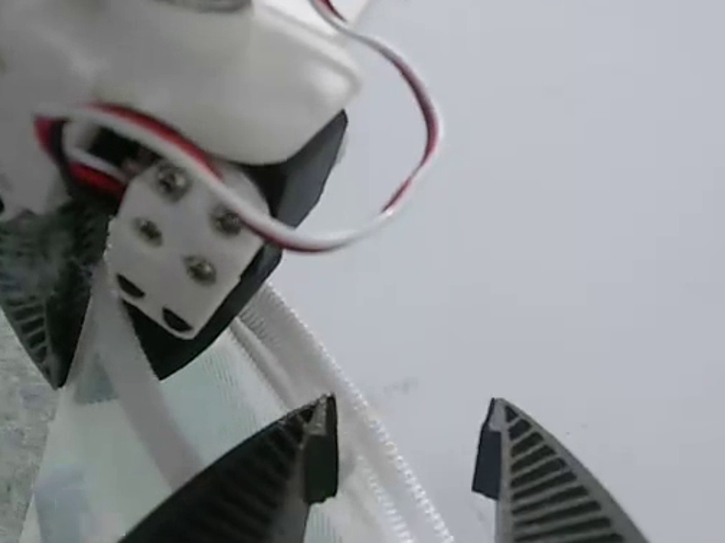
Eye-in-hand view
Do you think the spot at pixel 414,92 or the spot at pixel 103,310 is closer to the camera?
the spot at pixel 103,310
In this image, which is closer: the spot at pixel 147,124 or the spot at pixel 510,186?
the spot at pixel 147,124
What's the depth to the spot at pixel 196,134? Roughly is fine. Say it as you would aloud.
ninety-three millimetres
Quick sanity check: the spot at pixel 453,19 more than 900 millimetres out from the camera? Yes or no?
no
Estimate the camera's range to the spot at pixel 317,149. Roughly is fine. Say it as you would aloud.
one hundred four millimetres
